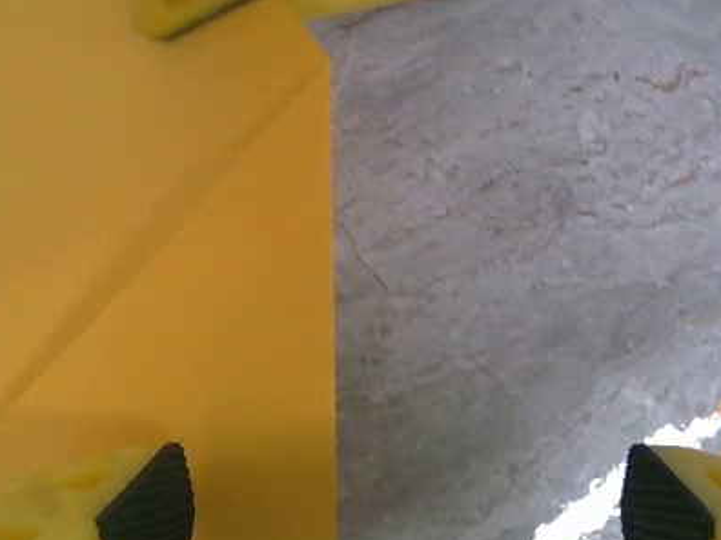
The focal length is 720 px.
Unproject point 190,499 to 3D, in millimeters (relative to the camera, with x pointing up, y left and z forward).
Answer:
(-30, 22, 98)

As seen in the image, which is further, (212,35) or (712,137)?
(712,137)

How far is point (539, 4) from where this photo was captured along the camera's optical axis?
5.83 inches

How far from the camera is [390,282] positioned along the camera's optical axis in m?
0.141

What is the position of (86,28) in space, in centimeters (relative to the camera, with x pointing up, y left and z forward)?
(3.4, 3.9, 10.1)

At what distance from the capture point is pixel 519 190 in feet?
0.474

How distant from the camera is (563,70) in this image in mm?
147

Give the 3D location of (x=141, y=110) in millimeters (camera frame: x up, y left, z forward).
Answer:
(22, 30, 97)

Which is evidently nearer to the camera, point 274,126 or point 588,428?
point 274,126

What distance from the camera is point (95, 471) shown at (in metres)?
0.085

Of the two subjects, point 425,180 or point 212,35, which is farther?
point 425,180

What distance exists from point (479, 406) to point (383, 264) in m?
0.033

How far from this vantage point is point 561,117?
0.480 feet

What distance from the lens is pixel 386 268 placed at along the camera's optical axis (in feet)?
0.465

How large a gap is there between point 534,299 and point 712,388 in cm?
4.1

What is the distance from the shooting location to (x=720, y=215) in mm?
147

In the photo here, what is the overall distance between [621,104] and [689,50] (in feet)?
0.068

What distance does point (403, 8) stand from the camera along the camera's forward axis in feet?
0.479

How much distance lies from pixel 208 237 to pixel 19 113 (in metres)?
0.041

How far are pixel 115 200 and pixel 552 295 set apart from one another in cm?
8.5

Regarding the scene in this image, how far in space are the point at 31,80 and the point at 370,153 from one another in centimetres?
6.3
